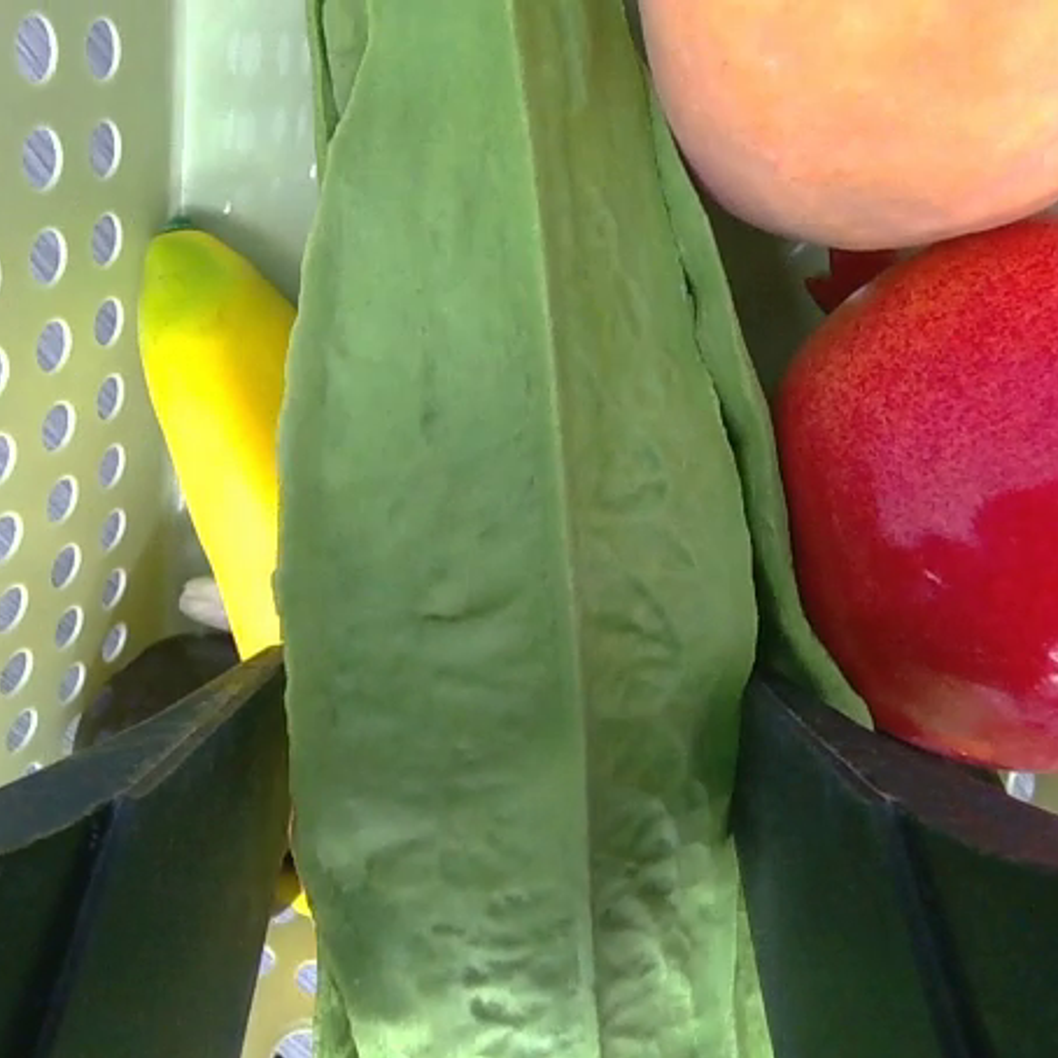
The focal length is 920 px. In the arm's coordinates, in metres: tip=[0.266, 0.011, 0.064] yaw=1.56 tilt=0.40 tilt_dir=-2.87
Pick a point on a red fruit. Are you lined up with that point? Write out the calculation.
Red fruit: at (1021, 429)
Where the gripper would land: (509, 667)
Gap right in the image ~ 0.062 m
Gap up in the image ~ 0.051 m
Image right, in the arm's axes = (cos(yaw), sin(yaw)) = (cos(1.56), sin(1.56)) = (0.011, 1.000)
Image up, in the arm's axes = (-sin(yaw), cos(yaw)) = (-1.000, 0.011)
Move = gap right * image right + gap up * image up = 0.062 * (0.011, 1.000) + 0.051 * (-1.000, 0.011) = (-0.050, 0.063) m
Goal = tip + move = (0.266, 0.011) + (-0.050, 0.063) = (0.216, 0.074) m
Length of the move = sqrt((-0.050)**2 + 0.063**2) = 0.080 m
Lined up (within 0.02 m)? 0.080 >= 0.02, so no
